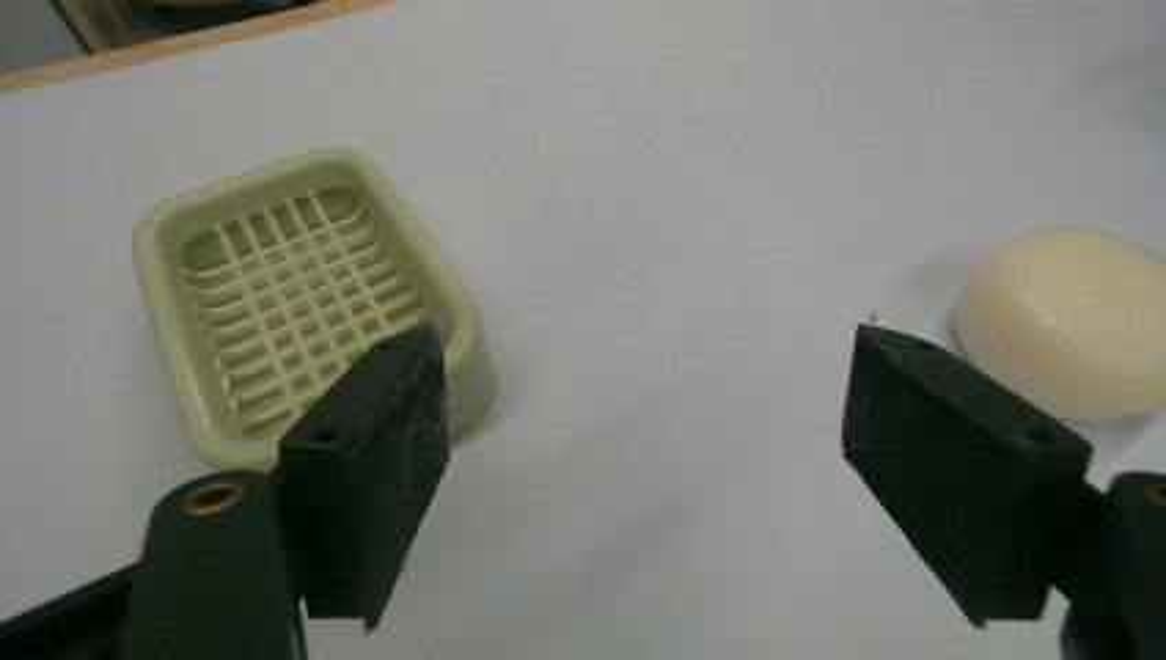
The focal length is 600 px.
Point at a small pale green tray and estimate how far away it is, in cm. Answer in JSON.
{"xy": [292, 268], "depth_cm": 21.1}
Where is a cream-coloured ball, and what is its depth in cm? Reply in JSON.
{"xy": [1062, 301], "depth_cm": 18.6}
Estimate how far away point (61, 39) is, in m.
1.043
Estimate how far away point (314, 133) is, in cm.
28.8
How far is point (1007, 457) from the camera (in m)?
0.068
